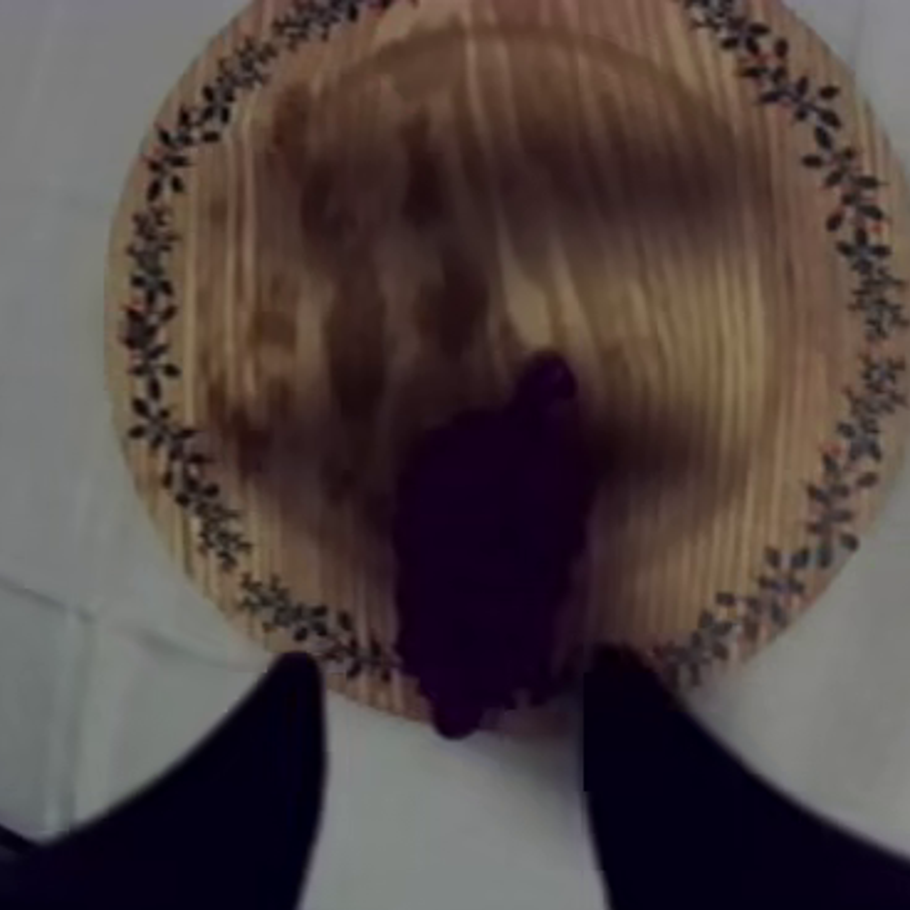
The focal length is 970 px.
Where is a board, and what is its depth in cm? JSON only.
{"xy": [624, 196], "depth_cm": 32.7}
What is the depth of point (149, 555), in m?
0.374
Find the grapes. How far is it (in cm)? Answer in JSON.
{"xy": [488, 532], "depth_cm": 30.3}
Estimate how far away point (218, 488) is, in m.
0.359
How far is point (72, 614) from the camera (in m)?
0.384
